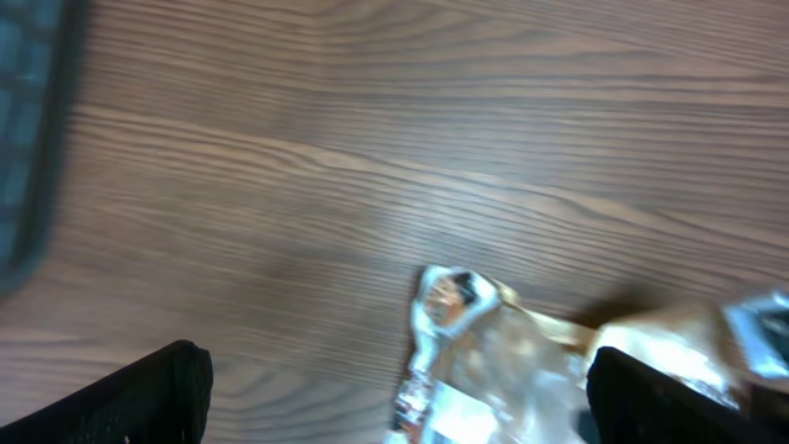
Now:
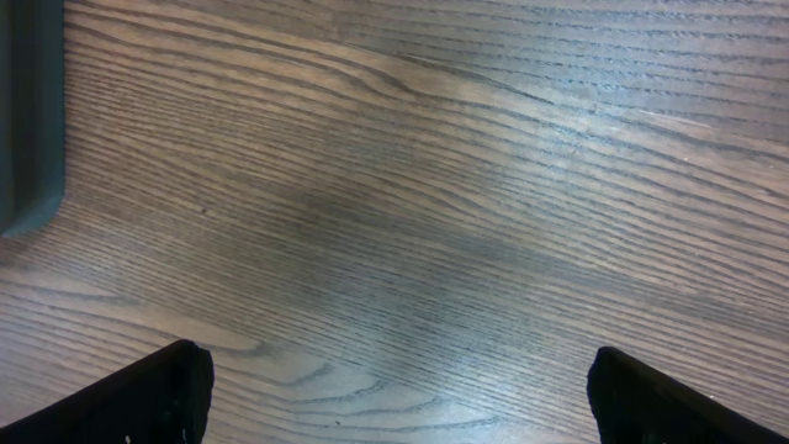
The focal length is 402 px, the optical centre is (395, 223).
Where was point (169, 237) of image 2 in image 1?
[139, 281]
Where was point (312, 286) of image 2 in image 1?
[256, 307]
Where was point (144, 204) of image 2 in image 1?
[119, 256]
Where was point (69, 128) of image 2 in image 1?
[58, 204]
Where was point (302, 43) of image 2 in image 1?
[248, 138]
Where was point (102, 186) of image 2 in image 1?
[83, 246]
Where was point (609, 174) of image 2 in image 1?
[450, 209]
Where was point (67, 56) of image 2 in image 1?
[67, 151]
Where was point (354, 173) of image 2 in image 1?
[286, 220]
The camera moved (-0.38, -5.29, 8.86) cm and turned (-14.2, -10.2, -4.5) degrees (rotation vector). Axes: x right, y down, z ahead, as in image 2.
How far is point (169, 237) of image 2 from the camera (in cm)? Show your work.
Same point in image 1: (139, 281)
Lens distortion: small
With the camera's turn undone = (139, 281) rotated by (14.2, 10.2, 4.5) degrees = (231, 164)
Disparity in y = 164 − 237 = -73 px
Pixels from centre = 164 − 223 = -59 px
Depth = (focal length × move down − pixels from centre × move ahead) ÷ disparity = (402 × (-5.29) − (-59) × 8.86) ÷ (-73) = (-2126.58 − (-522.74)) ÷ (-73) = -1603.84 ÷ (-73) = 22.0 cm
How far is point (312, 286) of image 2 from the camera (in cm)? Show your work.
Same point in image 1: (256, 307)
Lens distortion: small
With the camera's turn undone = (256, 307) rotated by (14.2, 10.2, 4.5) degrees = (332, 197)
Disparity in y = 197 − 286 = -89 px
Pixels from centre = 197 − 223 = -26 px
Depth = (focal length × move down − pixels from centre × move ahead) ÷ disparity = (402 × (-5.29) − (-26) × 8.86) ÷ (-89) = (-2126.58 − (-230.36)) ÷ (-89) = -1896.22 ÷ (-89) = 21.3 cm
